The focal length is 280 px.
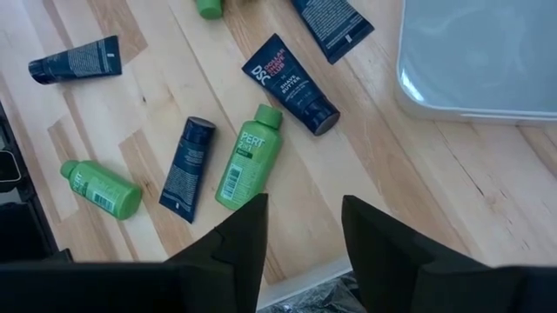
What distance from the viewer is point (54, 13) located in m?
0.355

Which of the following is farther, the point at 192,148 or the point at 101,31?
the point at 101,31

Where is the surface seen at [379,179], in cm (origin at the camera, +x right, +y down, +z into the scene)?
(8.5, 1.7, 24.2)

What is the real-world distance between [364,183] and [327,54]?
119 millimetres

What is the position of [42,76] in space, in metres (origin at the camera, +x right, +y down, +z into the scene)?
(-0.275, -0.096, 0.326)

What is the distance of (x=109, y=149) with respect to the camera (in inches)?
12.84

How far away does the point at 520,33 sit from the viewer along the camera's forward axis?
0.213 metres

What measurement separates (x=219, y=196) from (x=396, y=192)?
0.503 feet

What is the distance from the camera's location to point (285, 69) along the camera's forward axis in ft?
0.824

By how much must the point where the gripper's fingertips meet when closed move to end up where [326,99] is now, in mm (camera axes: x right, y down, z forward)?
(28, -69, 127)

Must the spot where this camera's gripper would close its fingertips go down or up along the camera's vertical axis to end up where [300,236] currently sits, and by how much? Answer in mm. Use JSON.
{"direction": "down", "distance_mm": 51}

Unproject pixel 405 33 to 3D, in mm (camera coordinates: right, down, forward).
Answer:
(104, -106, 236)

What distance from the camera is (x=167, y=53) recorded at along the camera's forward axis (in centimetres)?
30.5

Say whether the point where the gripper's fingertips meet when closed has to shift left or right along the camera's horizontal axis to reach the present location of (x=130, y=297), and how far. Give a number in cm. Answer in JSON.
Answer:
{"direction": "left", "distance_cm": 3.0}

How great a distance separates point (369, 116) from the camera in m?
0.245

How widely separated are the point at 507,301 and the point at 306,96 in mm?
208

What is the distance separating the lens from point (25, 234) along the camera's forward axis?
0.354 m

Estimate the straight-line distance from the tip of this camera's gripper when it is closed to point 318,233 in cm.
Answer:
15.6

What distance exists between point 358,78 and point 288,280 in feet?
0.633

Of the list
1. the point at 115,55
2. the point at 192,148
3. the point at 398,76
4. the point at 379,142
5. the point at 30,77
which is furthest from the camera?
the point at 30,77

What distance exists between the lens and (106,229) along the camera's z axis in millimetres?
326

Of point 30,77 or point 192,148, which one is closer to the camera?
point 192,148

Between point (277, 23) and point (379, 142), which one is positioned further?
point (277, 23)

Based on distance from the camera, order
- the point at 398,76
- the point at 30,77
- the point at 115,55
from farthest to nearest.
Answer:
the point at 30,77 > the point at 115,55 > the point at 398,76

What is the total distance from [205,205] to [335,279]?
151 millimetres

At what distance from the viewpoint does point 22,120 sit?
0.369 m

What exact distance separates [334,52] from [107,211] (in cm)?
27.8
